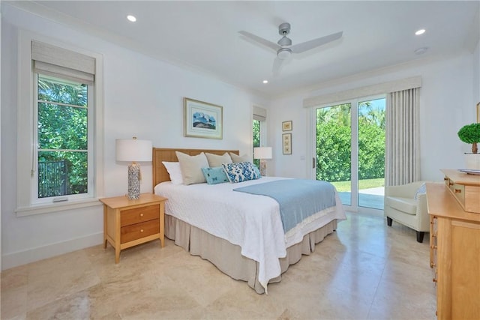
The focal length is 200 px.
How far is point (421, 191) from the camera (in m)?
2.815
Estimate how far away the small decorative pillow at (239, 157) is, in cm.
376.0
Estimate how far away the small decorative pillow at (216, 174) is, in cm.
294.5
